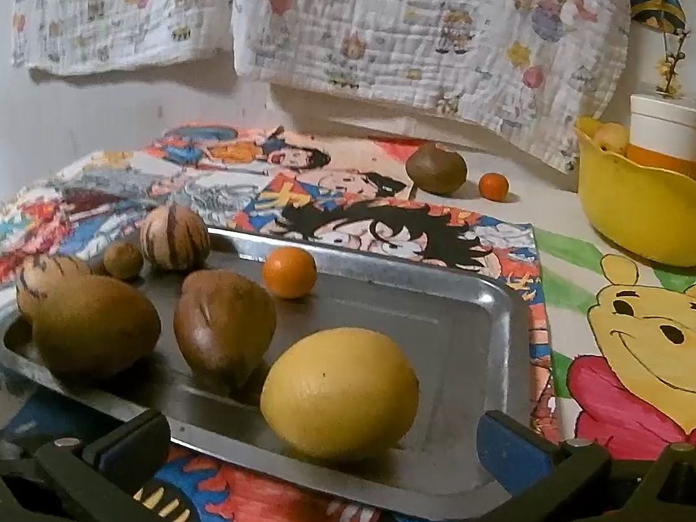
Prompt: If a photographer sorted just the brown kiwi-like fruit @ 436,170 and the yellow lemon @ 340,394 into near and far layers, would the brown kiwi-like fruit @ 436,170 go in the background or the foreground? Format: JSON
Response: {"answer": "the background"}

Prompt: If someone said the yellow lemon is farther from the camera than the tiny orange @ 287,270, would they be wrong or right? Format: JSON
Response: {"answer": "wrong"}

Prompt: If this photo were rotated 180 degrees, would the yellow bowl @ 655,212 end up right of centre? Format: JSON
Response: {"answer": "no"}

Prompt: Using the usual image convention with the origin at the top-left corner, which has a smaller row index: the tiny orange @ 287,270 or the yellow lemon? Format: JSON
Response: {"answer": "the tiny orange"}

Prompt: If a vertical line swept across the image from left to right, which would it hit last: the brown kiwi-like fruit @ 436,170 or the tiny orange @ 287,270? Format: JSON
Response: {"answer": "the brown kiwi-like fruit"}

Prompt: Would moving the brown kiwi-like fruit @ 436,170 a bit to the left, as the camera sees it, bring it sideways closer to the tiny orange @ 287,270? Format: JSON
Response: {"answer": "yes"}

